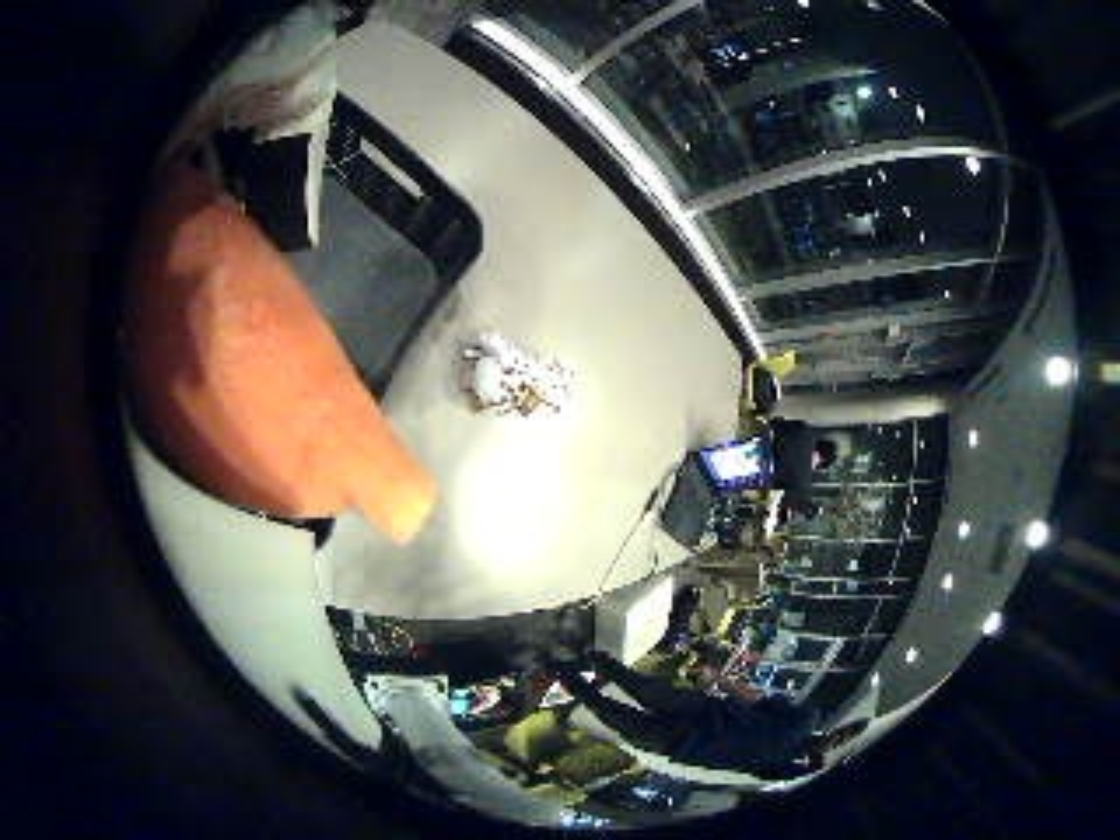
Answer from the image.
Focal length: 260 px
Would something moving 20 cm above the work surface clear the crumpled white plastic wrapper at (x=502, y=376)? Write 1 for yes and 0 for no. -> 1
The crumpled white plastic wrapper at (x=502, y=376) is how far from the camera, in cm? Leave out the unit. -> 30.9
